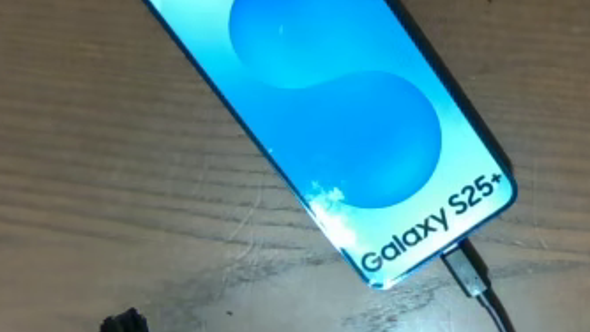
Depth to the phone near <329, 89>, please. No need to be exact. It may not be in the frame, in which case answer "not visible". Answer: 22 cm
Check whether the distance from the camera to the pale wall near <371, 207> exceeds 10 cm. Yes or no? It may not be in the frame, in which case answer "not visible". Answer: not visible
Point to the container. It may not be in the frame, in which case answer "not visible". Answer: not visible
